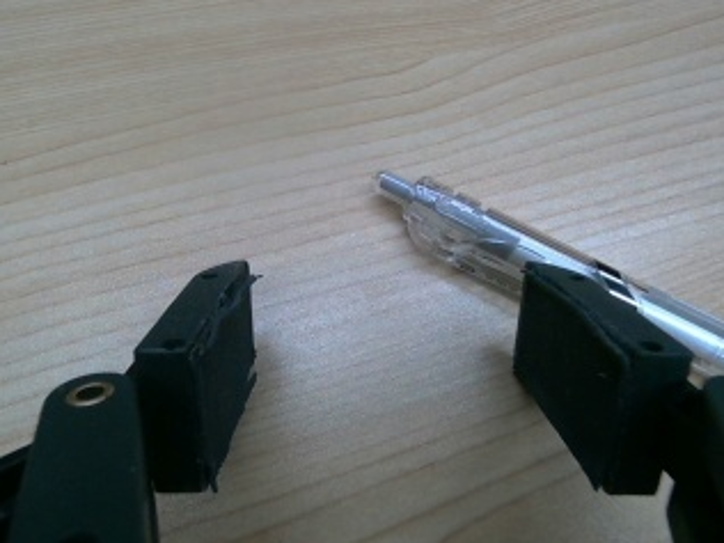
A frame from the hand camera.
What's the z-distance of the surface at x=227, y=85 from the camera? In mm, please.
Close to 151 mm.
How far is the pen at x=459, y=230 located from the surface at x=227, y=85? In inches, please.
My estimate is 3.4 in.
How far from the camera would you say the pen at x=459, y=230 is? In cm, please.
Its depth is about 12.0 cm.
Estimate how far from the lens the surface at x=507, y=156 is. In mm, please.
The camera is 140 mm from the surface at x=507, y=156.
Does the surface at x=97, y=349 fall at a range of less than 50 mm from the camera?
No
